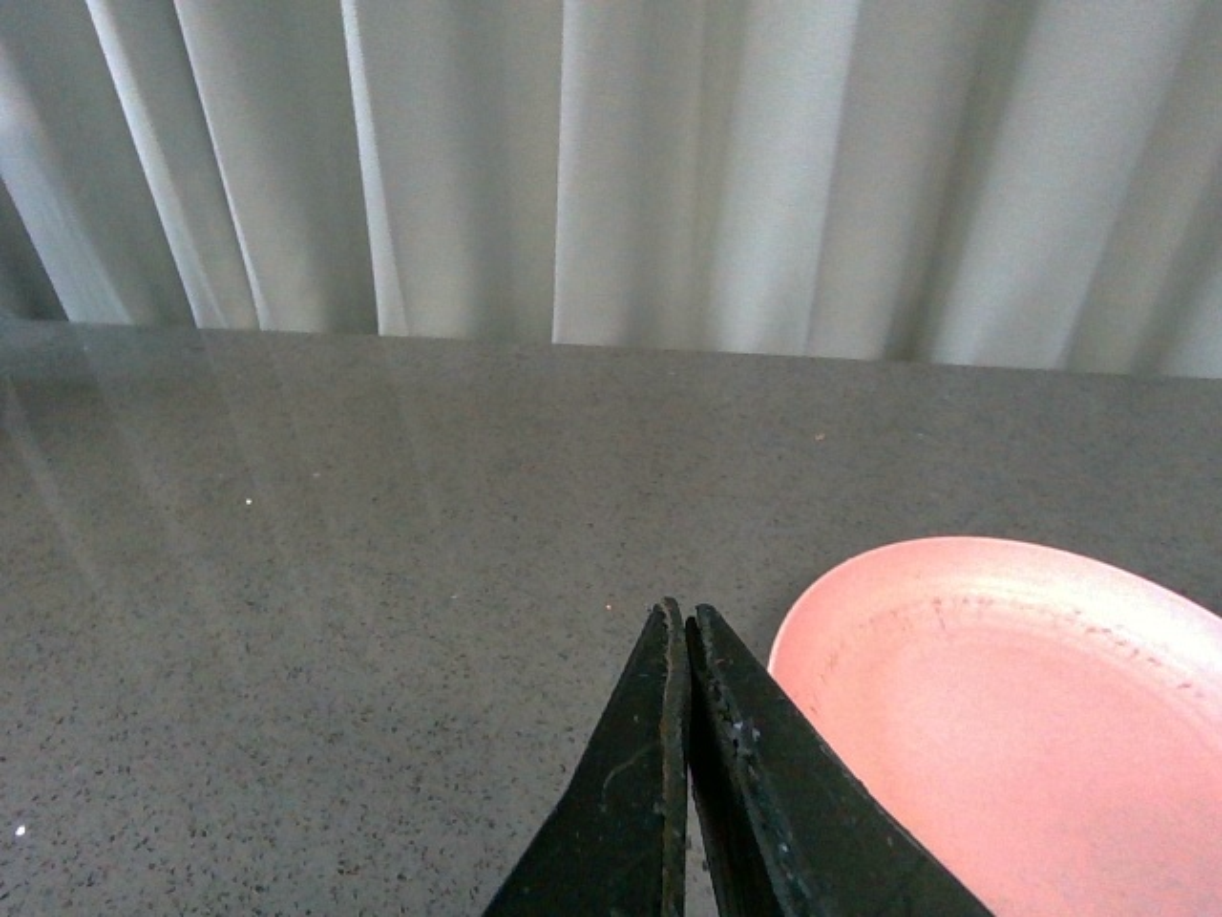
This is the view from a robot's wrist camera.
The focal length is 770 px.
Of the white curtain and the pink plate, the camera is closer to the pink plate.
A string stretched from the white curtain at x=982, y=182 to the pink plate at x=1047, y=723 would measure 15.3 inches.
